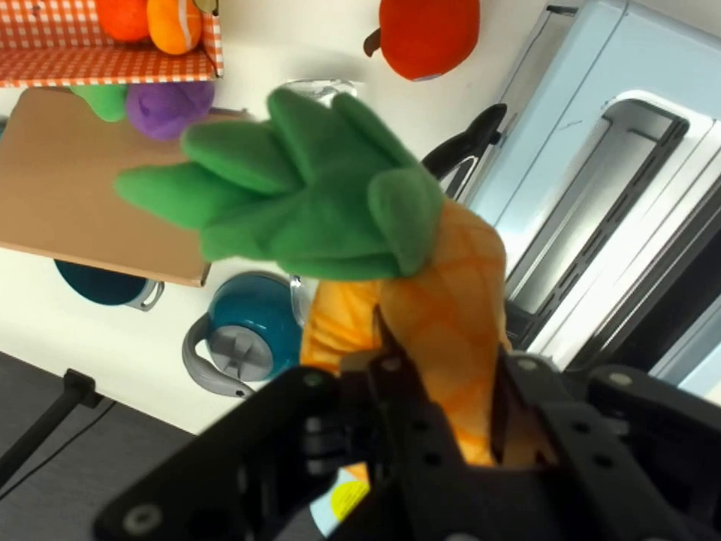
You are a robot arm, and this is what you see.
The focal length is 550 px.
> Which is farther away in this picture, pixel [242, 144] or pixel [370, 99]?
Pixel [370, 99] is deeper.
> Which is farther away in this picture, pixel [383, 45] or pixel [378, 271]?
Pixel [383, 45] is deeper.
> Which is farther away in this picture, pixel [360, 397] or pixel [151, 61]?
Pixel [151, 61] is deeper.
